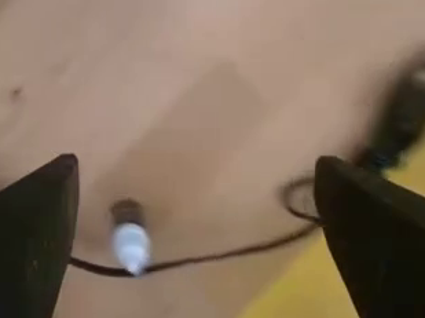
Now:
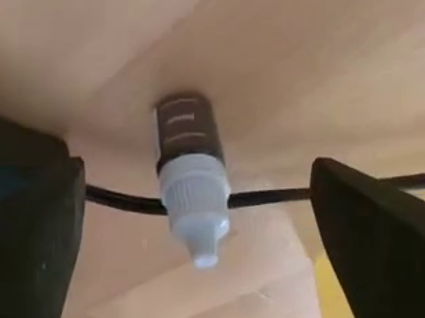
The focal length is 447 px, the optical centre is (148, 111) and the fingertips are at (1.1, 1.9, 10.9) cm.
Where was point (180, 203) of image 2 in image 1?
[122, 244]
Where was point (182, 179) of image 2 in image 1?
[124, 233]
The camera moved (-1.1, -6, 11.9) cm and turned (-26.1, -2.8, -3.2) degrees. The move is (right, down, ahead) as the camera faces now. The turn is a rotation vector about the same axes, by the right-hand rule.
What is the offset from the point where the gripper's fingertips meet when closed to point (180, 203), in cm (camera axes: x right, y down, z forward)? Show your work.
Same point in image 1: (122, 244)
Lens distortion: small
Without the rotation = (122, 244) rotated by (26.1, 2.8, 3.2) degrees = (143, 35)
Parallax in y = 35 - 203 = -168 px
Pixels from centre = 35 - 111 = -76 px
Depth = (focal length * move down - pixels from centre * move ahead) / parallax = (447 * (-6) - (-76) * 11.9) / (-168) = (-2682 - (-904.4)) / (-168) = -1777.6 / (-168) = 10.6 cm
Right of the camera = (x - centre x) * depth / focal length = (180 - 148) * 10.6 / 447 = 0.8 cm
Down from the camera = (y - centre y) * depth / focal length = (203 - 111) * 10.6 / 447 = 2.2 cm
From the fingertips = (right, down, depth) - fingertips = (0.8, 2.2, 10.6) - (1.1, 1.9, 10.9) = (-0.3, 0.3, -0.3) cm
Between the fingers? yes
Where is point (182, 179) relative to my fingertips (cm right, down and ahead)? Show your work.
Same point in image 1: (124, 233)
Lens distortion: small
Without the rotation = (124, 233) rotated by (26.1, 2.8, 3.2) degrees = (146, 25)
Parallax in y = 25 - 179 = -154 px
Pixels from centre = 25 - 111 = -86 px
Depth = (focal length * move down - pixels from centre * move ahead) / parallax = (447 * (-6) - (-86) * 11.9) / (-154) = (-2682 - (-1023.4)) / (-154) = -1658.6 / (-154) = 10.8 cm
Right of the camera = (x - centre x) * depth / focal length = (182 - 148) * 10.8 / 447 = 0.8 cm
Down from the camera = (y - centre y) * depth / focal length = (179 - 111) * 10.8 / 447 = 1.6 cm
From the fingertips = (right, down, depth) - fingertips = (0.8, 1.6, 10.8) - (1.1, 1.9, 10.9) = (-0.3, -0.3, -0.1) cm
Between the fingers? yes
